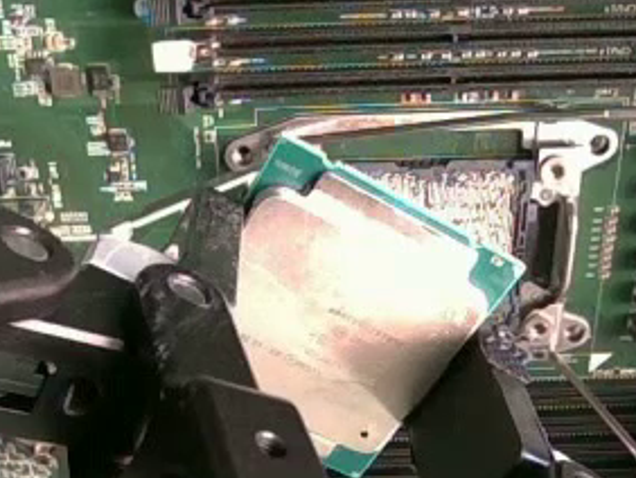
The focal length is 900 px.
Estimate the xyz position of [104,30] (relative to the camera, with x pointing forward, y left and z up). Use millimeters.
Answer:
(228, 53, 51)

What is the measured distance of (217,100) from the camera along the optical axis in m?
0.230

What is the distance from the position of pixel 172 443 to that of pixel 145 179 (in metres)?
0.158

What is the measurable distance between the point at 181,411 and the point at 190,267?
3.6 centimetres

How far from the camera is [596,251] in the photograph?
0.254 m

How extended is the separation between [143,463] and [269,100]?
0.148 m

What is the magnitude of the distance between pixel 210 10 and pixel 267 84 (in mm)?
23

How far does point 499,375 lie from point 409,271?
0.071 ft

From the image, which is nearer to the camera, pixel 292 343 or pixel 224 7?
pixel 292 343

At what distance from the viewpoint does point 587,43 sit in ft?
0.755

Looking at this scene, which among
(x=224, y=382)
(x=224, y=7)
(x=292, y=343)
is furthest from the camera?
(x=224, y=7)

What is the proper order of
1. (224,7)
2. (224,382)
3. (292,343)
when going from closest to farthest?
(224,382) → (292,343) → (224,7)

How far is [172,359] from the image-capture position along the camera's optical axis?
102mm

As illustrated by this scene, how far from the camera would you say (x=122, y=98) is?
0.768ft

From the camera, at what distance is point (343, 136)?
0.238m

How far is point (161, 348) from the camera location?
0.104 m

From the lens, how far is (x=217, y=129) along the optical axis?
0.238 m

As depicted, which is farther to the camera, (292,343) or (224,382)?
(292,343)

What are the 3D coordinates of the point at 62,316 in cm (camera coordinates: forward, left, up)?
(11.0, 3.2, -1.0)

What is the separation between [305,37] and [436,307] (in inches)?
4.01

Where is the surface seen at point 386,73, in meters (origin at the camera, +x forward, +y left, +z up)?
(0.231, -0.017, 0.041)

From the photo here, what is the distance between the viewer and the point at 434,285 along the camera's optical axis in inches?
5.73
